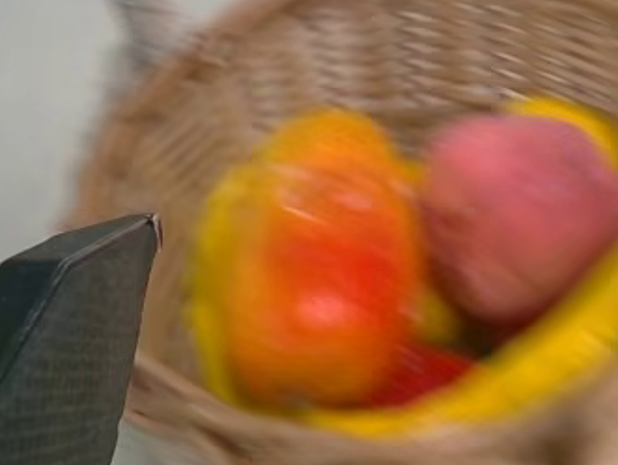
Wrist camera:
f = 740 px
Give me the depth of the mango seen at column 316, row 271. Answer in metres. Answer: 0.183 m
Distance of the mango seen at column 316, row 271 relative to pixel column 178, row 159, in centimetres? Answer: 7.5 cm
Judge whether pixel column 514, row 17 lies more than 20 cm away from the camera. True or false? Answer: true
